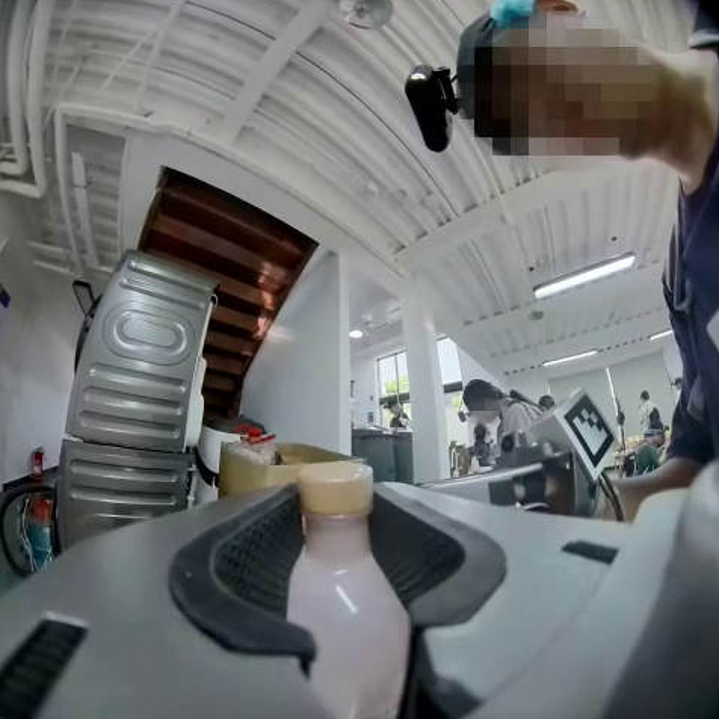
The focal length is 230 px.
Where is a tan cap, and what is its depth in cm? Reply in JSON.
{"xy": [334, 487], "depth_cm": 9.4}
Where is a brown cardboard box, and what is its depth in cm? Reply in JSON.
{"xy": [240, 476], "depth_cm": 85.7}
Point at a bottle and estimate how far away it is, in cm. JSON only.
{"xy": [352, 588], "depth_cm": 8.0}
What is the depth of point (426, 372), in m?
1.865
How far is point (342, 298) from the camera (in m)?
1.572
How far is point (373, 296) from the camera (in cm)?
241.7
